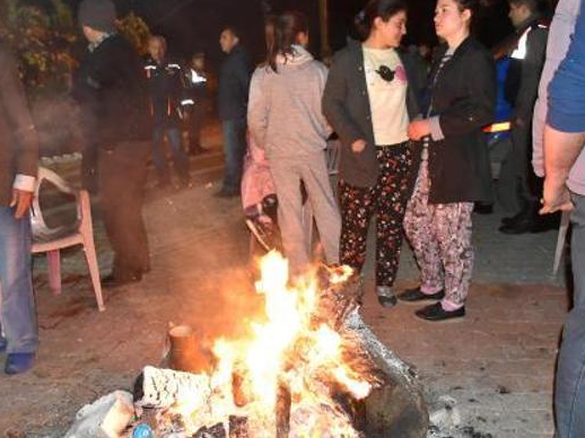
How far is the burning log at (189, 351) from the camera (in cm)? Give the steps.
Opposite edges: (187, 325), (187, 371)
Real size ≈ 24.2 cm
Apparent size = 371 - 325 = 46 px
Focal length ≈ 650 px
Distance = focal length · real size / apparent size = 650 · 24.2 / 46 = 342.0 cm
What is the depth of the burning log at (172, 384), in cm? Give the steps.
Opposite edges: (135, 381), (210, 394)
Real size ≈ 36.0 cm
Apparent size = √((210 - 135)² + (394 - 381)²) = 76 px
Distance = focal length · real size / apparent size = 650 · 36.0 / 76 = 307.9 cm
